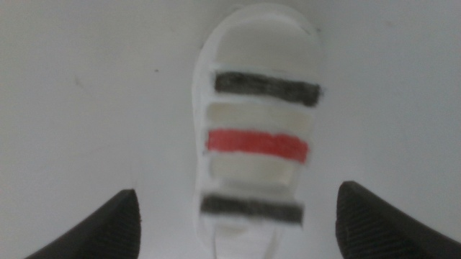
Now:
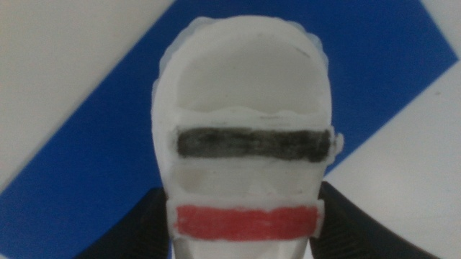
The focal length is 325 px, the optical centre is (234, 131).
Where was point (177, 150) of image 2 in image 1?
moved
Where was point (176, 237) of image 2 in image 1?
moved
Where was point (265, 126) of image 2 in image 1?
moved
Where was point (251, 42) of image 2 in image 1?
moved
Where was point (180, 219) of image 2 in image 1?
moved
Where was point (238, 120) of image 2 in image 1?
moved
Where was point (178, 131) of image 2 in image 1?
moved
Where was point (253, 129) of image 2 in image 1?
moved
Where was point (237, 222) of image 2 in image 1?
moved
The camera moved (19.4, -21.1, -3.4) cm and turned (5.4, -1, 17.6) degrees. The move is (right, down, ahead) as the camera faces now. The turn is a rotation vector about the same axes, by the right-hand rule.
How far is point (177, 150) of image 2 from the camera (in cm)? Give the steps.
In image 1: it moved, so can't triangulate
Estimated depth ~ 8.7 cm
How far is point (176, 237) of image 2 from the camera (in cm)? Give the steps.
In image 1: it moved, so can't triangulate
Estimated depth ~ 9.4 cm
